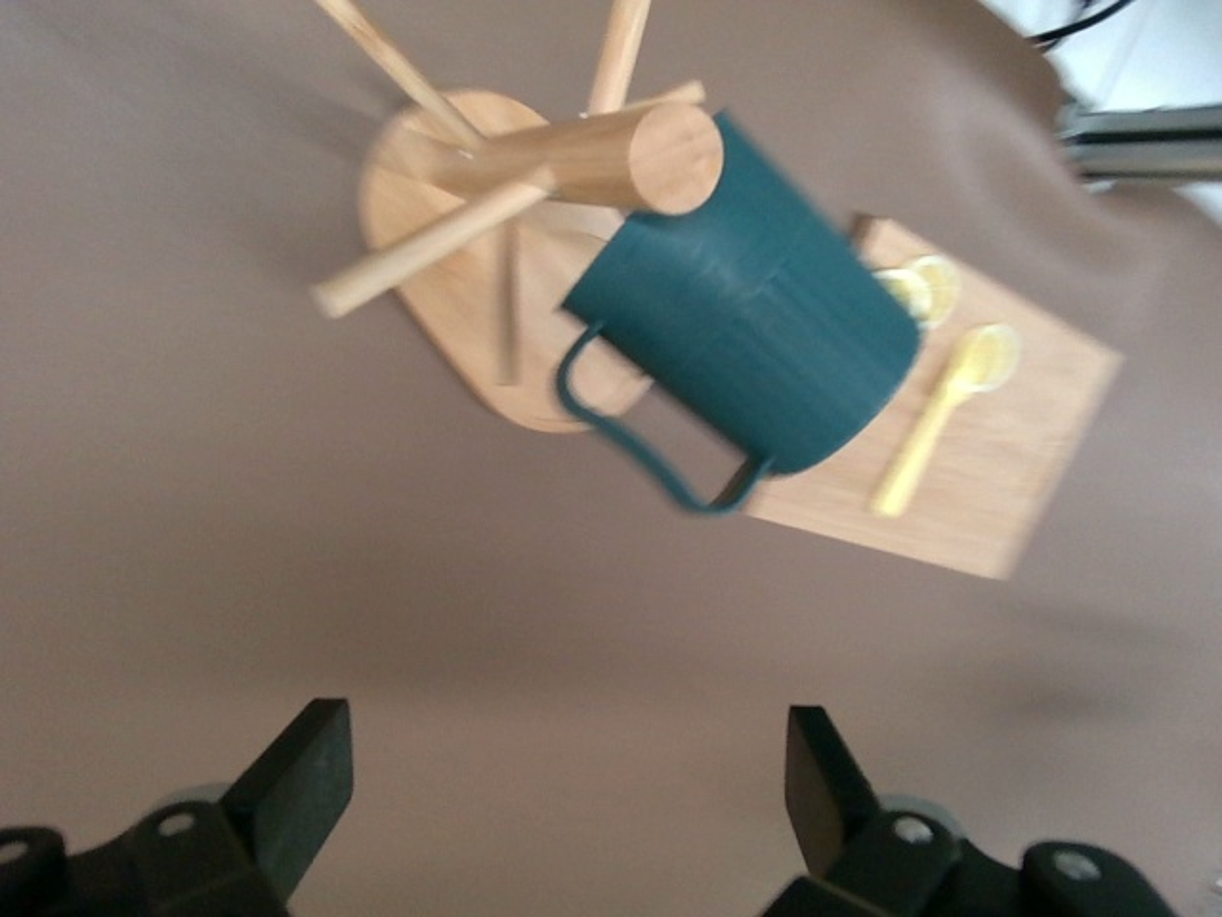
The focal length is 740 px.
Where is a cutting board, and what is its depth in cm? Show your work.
Location: (1007, 444)
Edge pixels: (874, 547), (1018, 294)
Size in pixels = sqrt((1018 - 874)^2 + (547 - 294)^2) = 291 px
Actual size: about 24.2 cm
Depth = focal length * actual size / size in pixels = 740 * 24.2 / 291 = 61.5 cm
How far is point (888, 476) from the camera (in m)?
0.618
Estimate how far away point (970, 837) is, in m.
0.907
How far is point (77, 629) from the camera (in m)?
0.424
